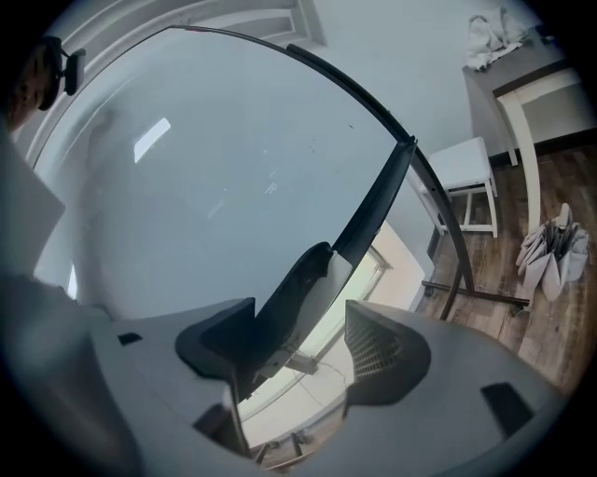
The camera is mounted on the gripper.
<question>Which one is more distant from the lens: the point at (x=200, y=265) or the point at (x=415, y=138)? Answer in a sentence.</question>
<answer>The point at (x=415, y=138) sits farther back.</answer>
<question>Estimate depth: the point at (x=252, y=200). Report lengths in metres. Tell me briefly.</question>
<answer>0.147 metres, roughly.</answer>
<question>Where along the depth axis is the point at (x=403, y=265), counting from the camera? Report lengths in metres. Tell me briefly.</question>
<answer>0.790 metres from the camera.</answer>
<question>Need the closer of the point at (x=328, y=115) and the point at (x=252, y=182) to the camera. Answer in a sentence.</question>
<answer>The closer one is the point at (x=252, y=182).</answer>
